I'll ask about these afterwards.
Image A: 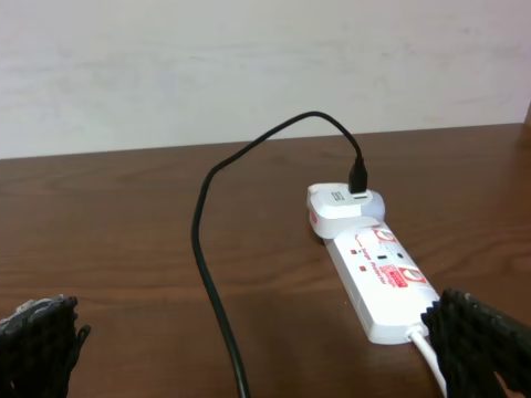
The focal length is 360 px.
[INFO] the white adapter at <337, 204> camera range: 35.1 centimeters
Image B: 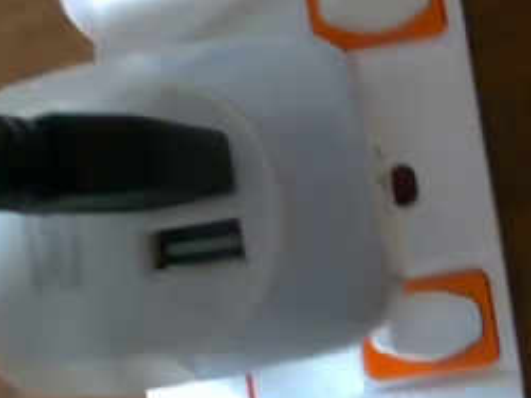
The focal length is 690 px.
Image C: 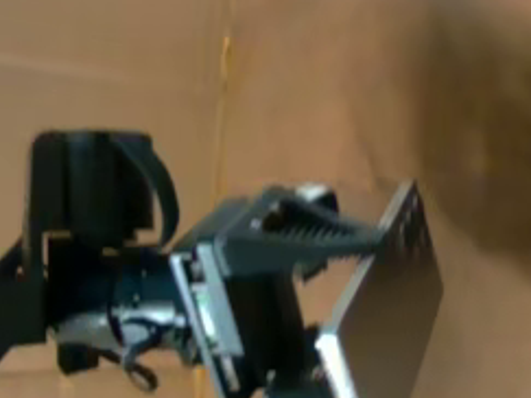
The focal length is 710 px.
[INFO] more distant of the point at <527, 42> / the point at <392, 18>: the point at <392, 18>
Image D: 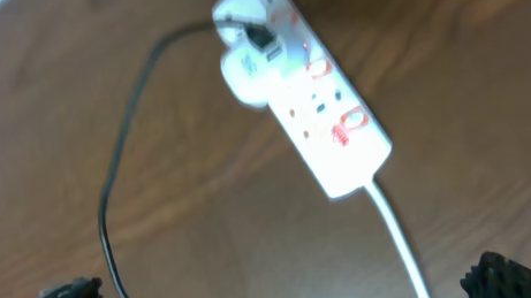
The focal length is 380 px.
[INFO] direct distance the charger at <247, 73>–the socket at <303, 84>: 5.1 centimeters
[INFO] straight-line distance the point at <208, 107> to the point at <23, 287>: 30.6 centimeters
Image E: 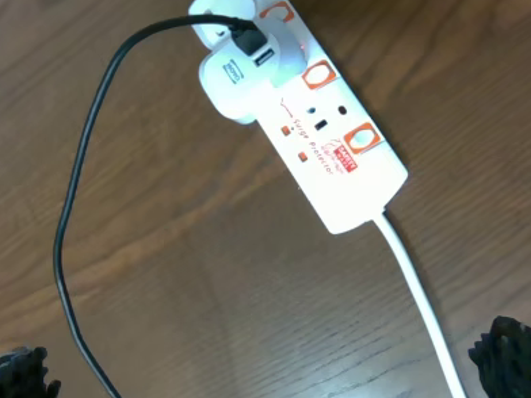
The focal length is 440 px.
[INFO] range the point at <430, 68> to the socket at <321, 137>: 9.1 centimeters
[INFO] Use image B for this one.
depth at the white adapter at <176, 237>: 9.0 centimeters
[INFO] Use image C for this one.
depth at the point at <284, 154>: 80.6 centimeters
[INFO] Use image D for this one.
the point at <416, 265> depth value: 30.4 centimeters
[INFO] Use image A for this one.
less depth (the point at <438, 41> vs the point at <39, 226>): the point at <39, 226>
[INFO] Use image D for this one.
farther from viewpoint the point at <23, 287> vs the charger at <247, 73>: the point at <23, 287>
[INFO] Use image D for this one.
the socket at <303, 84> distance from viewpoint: 32.1 centimeters
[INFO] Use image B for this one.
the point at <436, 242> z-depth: 11.6 centimeters
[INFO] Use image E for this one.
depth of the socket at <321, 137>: 30.6 centimeters
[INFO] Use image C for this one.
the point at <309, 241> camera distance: 34.6 centimeters
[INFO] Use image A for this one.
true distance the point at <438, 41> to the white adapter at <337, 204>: 40.1 centimeters
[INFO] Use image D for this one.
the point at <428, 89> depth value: 31.7 centimeters
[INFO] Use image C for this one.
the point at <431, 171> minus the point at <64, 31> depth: -43.3 centimeters
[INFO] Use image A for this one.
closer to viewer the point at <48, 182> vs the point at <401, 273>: the point at <401, 273>
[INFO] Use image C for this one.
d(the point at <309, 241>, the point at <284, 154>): 46.5 centimeters
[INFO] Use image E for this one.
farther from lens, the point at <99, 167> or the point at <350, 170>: the point at <99, 167>
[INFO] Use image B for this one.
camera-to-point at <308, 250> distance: 8.6 centimeters
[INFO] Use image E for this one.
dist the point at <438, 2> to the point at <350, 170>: 13.6 centimeters
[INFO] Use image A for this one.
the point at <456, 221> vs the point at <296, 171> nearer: the point at <456, 221>
